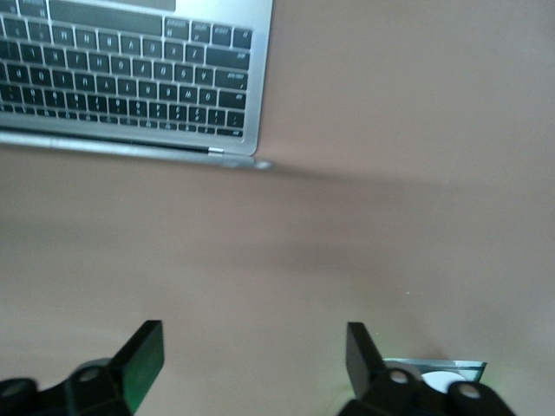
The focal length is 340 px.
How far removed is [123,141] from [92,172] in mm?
51

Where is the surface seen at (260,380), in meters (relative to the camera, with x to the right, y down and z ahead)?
(-0.028, 0.253, 0.494)

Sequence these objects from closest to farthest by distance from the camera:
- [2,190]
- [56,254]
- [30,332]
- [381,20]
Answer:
[381,20] < [2,190] < [56,254] < [30,332]

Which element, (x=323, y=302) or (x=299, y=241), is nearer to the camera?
(x=299, y=241)

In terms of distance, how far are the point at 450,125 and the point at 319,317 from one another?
291 mm

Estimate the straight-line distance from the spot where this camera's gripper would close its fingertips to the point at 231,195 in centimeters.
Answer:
23.1

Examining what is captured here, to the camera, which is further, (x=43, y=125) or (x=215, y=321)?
(x=215, y=321)

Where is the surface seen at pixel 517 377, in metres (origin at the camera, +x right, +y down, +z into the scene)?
(0.395, 0.280, 0.552)

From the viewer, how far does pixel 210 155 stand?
1.158 ft

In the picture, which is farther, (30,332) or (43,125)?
(30,332)

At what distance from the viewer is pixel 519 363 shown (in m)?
0.540

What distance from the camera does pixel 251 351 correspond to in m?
0.471

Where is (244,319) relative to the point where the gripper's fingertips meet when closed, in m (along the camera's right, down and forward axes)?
(-0.036, 0.087, 0.284)

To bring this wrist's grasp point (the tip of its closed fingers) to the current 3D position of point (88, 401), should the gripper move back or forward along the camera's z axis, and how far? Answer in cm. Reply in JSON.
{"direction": "back", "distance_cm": 7.0}

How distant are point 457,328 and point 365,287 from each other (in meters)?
0.174

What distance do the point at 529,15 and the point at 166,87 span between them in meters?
0.370

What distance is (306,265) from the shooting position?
16.70 inches

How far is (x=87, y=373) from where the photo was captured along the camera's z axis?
4.17 inches

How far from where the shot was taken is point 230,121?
34.0cm

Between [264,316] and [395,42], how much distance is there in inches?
14.11

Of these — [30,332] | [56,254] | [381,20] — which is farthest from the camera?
[30,332]

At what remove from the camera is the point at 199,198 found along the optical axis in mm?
376

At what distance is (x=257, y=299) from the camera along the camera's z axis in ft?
1.434

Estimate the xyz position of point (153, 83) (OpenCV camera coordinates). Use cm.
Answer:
(-12.0, -12.0, 31.9)

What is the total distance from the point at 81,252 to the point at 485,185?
488mm

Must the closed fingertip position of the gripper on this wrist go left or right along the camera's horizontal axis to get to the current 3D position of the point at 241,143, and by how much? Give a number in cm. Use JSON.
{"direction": "left", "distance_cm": 2.9}

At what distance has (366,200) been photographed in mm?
398
